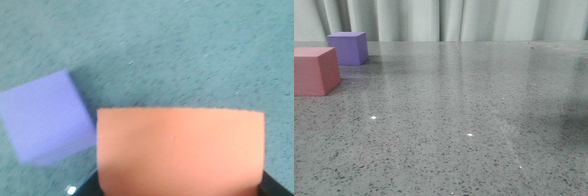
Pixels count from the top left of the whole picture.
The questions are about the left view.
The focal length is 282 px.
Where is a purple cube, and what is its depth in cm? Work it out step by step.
Position in the image: (43, 116)
Opposite edges: (30, 81), (63, 158)
Size in pixels = √((63 - 30)² + (158 - 81)²) = 84 px
Actual size ≈ 7.4 cm
Depth = focal length · actual size / size in pixels = 282 · 7.4 / 84 = 24.8 cm
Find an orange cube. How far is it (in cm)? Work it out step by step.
Position in the image: (179, 184)
Opposite edges: (101, 188), (257, 188)
Size in pixels = 257 - 101 = 156 px
Actual size ≈ 5.2 cm
Depth = focal length · actual size / size in pixels = 282 · 5.2 / 156 = 9.4 cm
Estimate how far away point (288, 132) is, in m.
0.322
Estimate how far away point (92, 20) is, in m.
0.317
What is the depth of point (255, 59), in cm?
33.6
